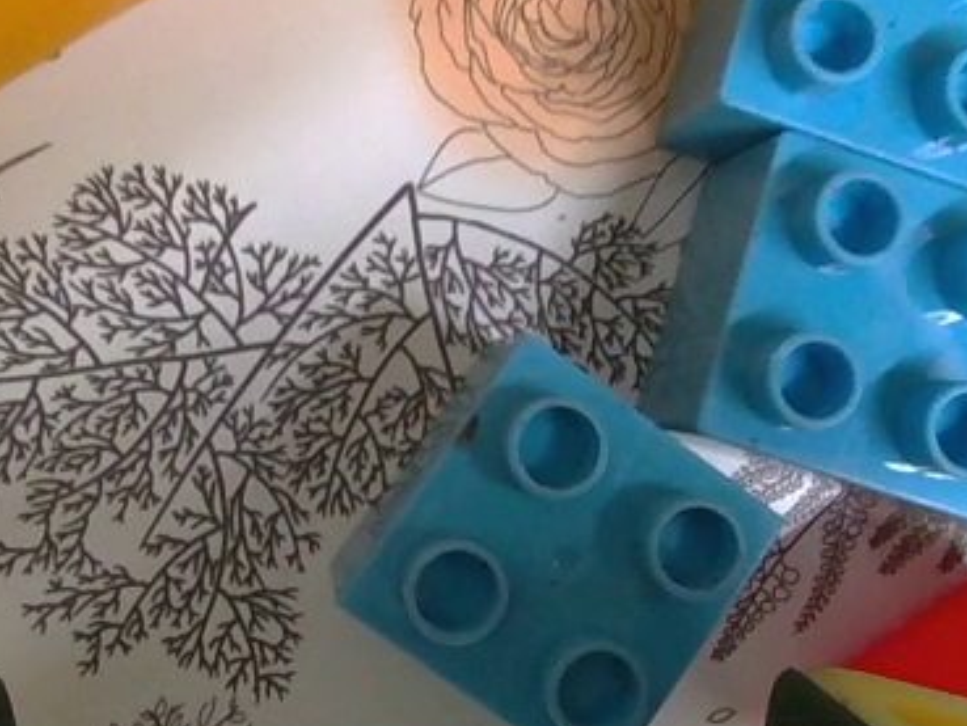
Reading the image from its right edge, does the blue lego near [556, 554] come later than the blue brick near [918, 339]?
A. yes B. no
A.
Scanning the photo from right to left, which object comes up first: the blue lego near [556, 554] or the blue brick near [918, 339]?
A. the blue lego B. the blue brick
B.
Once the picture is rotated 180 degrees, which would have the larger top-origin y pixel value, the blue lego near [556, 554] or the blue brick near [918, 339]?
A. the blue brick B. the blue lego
A.
